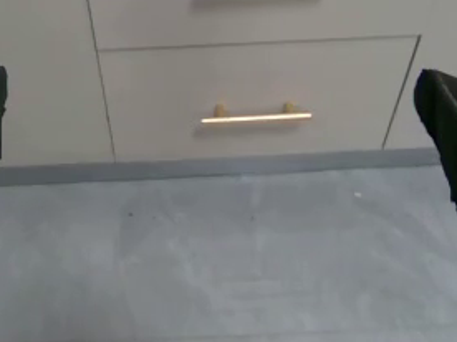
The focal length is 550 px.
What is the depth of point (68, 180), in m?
0.913
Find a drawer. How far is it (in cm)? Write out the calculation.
Position in the image: (336, 78)
Edges: (108, 107), (398, 92)
Apparent size = sqrt((398 - 108)^2 + (107 - 92)^2) = 290 px
True size: about 41.1 cm
Depth = focal length * true size / apparent size = 550 * 41.1 / 290 = 77.9 cm
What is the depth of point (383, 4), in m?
0.671
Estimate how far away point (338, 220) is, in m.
0.859
